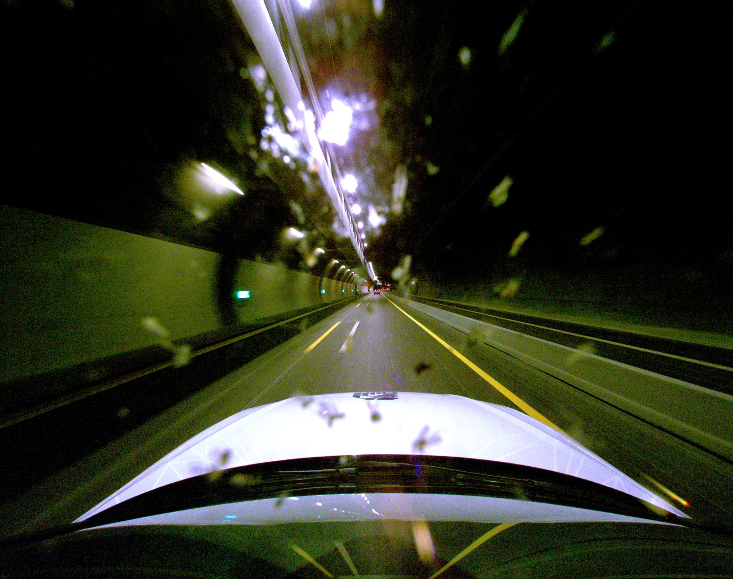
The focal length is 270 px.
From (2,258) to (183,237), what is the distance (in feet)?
13.7

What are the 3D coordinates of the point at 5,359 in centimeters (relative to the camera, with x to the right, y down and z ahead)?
(-622, 121, 466)

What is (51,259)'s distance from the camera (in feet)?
17.8

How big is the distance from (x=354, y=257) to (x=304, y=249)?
10772mm

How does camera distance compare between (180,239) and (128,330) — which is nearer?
(128,330)

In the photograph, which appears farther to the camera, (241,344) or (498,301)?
(498,301)

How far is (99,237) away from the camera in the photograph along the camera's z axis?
6220 mm

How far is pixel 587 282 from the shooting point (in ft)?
44.1

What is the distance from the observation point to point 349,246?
74.9 feet

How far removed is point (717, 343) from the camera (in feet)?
23.2

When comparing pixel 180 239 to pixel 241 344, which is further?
pixel 180 239

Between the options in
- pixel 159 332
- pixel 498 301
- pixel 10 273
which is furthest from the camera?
pixel 498 301

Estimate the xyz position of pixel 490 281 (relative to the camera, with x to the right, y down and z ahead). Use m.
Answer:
(10.74, -0.59, 24.70)

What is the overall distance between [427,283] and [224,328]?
4773 cm

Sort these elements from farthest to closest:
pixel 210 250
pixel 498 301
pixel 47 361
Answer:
pixel 498 301 > pixel 210 250 > pixel 47 361

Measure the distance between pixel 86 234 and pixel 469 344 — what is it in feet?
30.7

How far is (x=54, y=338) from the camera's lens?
5.41 m

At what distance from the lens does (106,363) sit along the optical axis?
18.7ft

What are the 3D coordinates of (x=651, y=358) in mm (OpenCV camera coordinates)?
(5799, 1455, 5682)

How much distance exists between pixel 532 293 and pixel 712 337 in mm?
10723

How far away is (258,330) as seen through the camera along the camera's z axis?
10.8 m

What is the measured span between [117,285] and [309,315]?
10.3 metres

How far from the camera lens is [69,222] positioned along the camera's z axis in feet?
18.3
